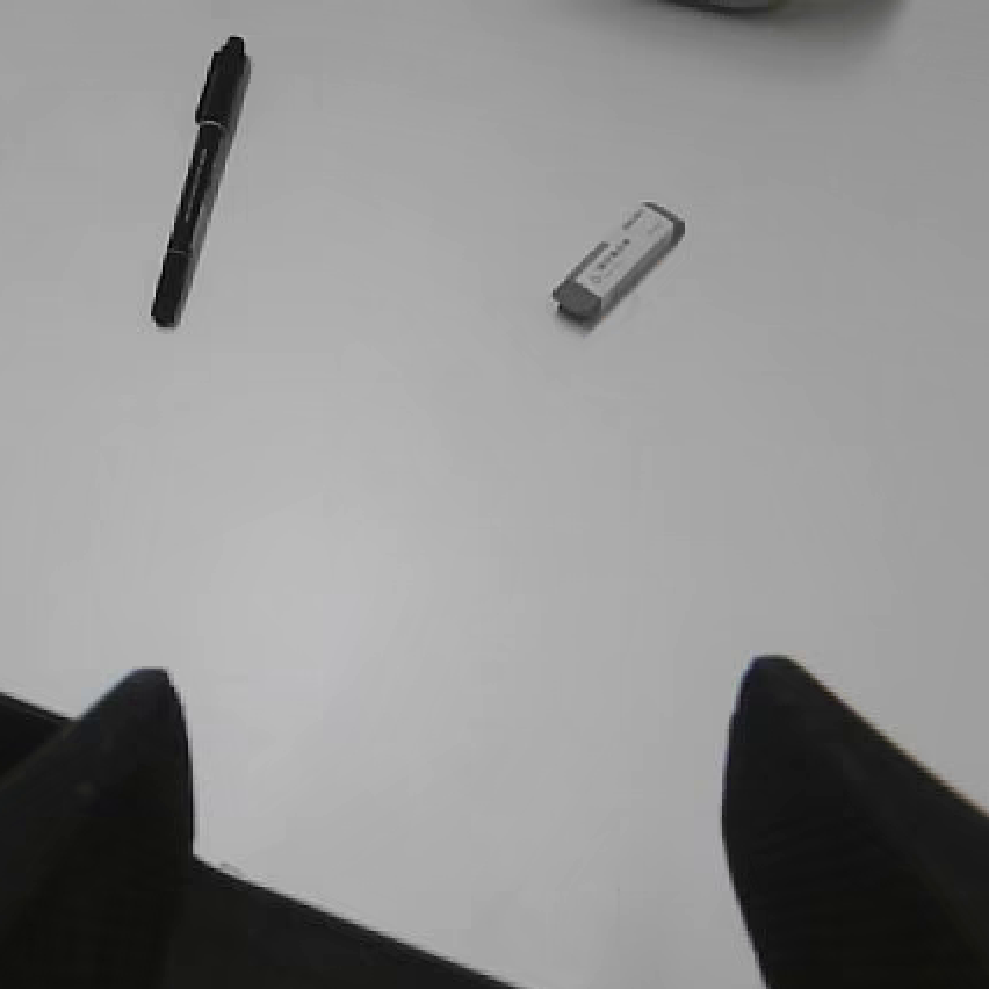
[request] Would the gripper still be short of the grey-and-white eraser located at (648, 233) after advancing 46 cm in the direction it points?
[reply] No.
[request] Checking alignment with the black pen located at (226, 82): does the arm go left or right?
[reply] The black pen located at (226, 82) is positioned to the gripper's left.
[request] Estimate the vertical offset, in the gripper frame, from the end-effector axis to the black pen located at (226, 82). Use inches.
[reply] The up/down offset of the black pen located at (226, 82) from the tool axis, in gripper coordinates, is 1.6 in up.
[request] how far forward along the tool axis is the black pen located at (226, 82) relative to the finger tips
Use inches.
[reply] The approach-axis offset between the TCP and the black pen located at (226, 82) is 14.8 in.
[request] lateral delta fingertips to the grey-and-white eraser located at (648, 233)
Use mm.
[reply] Laterally, the grey-and-white eraser located at (648, 233) lies away from the gripper tips by 72 mm to the right.
